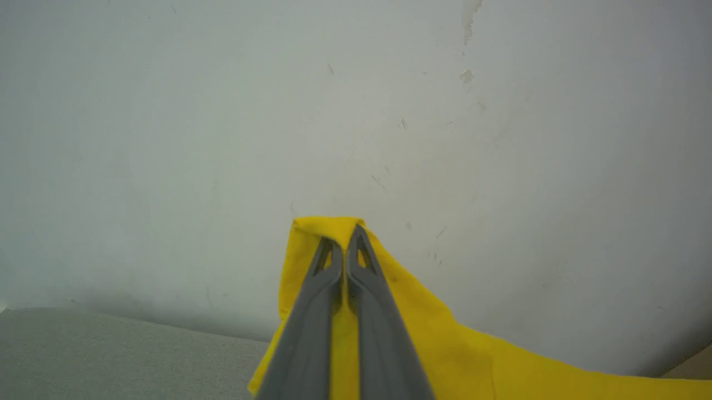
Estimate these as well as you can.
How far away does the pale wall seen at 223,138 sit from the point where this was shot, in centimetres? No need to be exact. 41
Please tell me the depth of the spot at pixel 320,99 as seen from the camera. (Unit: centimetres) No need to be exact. 38
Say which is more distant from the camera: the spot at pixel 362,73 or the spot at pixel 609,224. spot at pixel 609,224
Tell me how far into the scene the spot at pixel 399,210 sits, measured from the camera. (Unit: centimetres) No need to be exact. 46
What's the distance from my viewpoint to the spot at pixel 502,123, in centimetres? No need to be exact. 40
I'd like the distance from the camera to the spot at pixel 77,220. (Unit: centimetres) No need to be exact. 48
